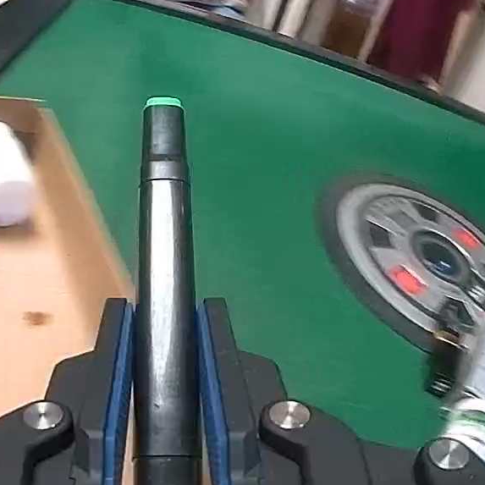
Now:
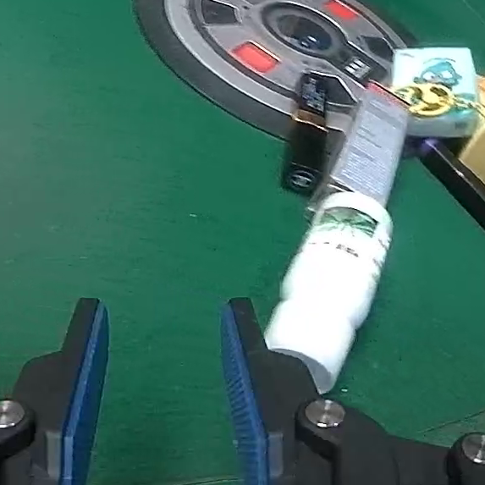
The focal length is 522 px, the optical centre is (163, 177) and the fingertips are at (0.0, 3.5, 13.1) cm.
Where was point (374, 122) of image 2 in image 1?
out of view
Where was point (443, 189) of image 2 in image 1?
out of view
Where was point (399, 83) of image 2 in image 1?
out of view
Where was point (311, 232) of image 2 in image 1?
[449, 427]
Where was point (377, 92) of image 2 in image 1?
out of view
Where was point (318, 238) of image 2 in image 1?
[456, 431]
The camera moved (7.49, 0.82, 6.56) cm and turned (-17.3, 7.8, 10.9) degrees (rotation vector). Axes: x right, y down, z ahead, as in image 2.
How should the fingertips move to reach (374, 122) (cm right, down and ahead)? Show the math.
Match in image 1: out of view, so can't triangulate
Depth: about 24.7 cm
Right of the camera: about 10.6 cm
Down from the camera: about -2.8 cm
Offset = (right, down, depth) - fingertips = (10.6, -2.8, 24.7) - (0.0, 3.5, 13.1) = (10.6, -6.3, 11.6) cm
Would the fingertips close on that exact spot? no
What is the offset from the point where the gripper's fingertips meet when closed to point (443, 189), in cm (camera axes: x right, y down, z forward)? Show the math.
Match in image 1: out of view, so can't triangulate
Depth: about 27.1 cm
Right of the camera: about 16.2 cm
Down from the camera: about 0.7 cm
Offset = (right, down, depth) - fingertips = (16.2, 0.7, 27.1) - (0.0, 3.5, 13.1) = (16.2, -2.8, 14.0) cm
Would the fingertips close on that exact spot? no
